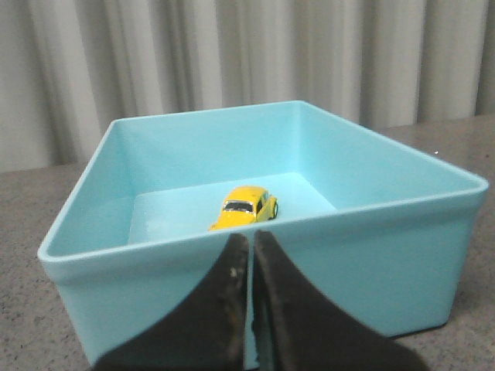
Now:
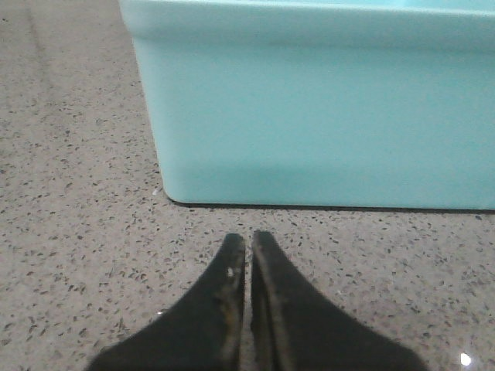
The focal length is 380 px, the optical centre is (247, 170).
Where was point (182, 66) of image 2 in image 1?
[101, 297]
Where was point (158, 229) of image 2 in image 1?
out of view
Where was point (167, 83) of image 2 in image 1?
[90, 310]
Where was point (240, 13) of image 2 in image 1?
[139, 253]
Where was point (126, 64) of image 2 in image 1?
hidden
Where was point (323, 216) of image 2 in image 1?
out of view
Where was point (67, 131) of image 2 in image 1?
[8, 340]
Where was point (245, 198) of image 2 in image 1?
out of view
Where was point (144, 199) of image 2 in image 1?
out of view
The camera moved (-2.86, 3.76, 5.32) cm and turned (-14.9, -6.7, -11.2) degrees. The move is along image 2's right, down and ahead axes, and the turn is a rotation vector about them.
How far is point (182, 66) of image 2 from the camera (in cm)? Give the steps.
Match in image 1: (101, 297)
Lens distortion: small
Without the rotation = (101, 297) rotated by (14.9, 6.7, 11.2) degrees = (144, 168)
Parallax in y = 168 − 66 = 102 px
Pixels from centre = 168 − 170 = -2 px
Depth = (focal length × move down − pixels from centre × move ahead) ÷ parallax = (380 × 3.76 − (-2) × 5.32) ÷ 102 = (1428.8 − (-10.64)) ÷ 102 = 1439.44 ÷ 102 = 14.1 cm
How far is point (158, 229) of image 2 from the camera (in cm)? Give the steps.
Match in image 1: out of view, so can't triangulate
Estimated depth ≈ 18.4 cm
